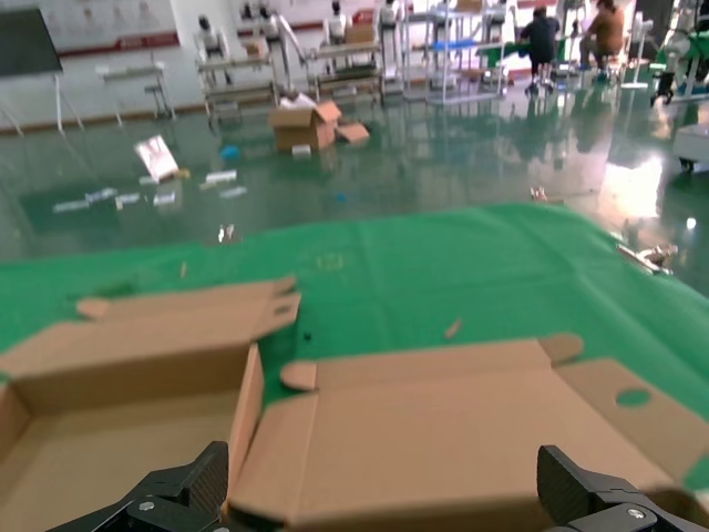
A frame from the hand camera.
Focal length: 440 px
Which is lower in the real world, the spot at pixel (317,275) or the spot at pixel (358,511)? The spot at pixel (317,275).
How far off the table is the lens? 321 mm.
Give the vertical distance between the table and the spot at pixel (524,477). 61 mm.
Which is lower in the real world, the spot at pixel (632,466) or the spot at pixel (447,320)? The spot at pixel (447,320).
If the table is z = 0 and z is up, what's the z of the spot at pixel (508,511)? 60 mm.
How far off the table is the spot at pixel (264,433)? 34 mm.
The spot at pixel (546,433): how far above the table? 45 mm.
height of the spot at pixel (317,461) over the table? 47 mm.
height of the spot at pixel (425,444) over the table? 45 mm.
